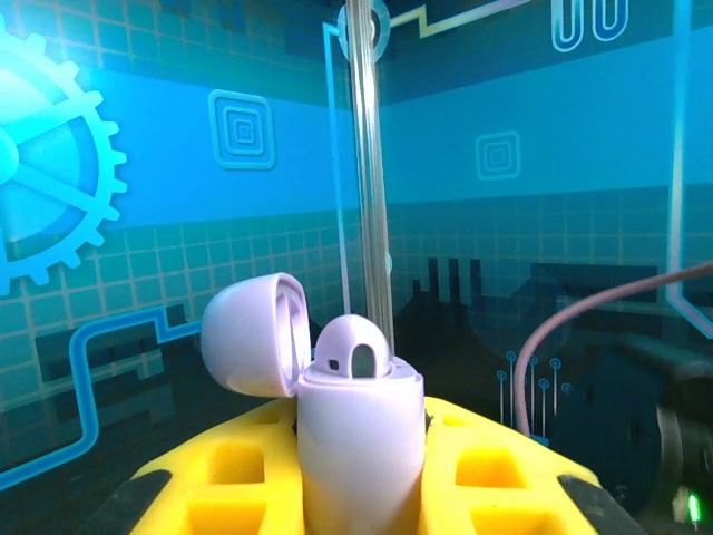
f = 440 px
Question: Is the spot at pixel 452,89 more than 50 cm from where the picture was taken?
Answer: Yep

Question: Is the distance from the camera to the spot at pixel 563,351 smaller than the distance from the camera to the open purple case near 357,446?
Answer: Nope

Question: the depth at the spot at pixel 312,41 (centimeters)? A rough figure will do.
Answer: 77 cm

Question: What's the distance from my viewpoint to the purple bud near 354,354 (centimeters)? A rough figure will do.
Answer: 7 cm

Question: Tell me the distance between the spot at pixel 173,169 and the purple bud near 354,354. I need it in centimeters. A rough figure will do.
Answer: 60 cm

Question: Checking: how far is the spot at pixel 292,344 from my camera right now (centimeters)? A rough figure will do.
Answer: 8 cm

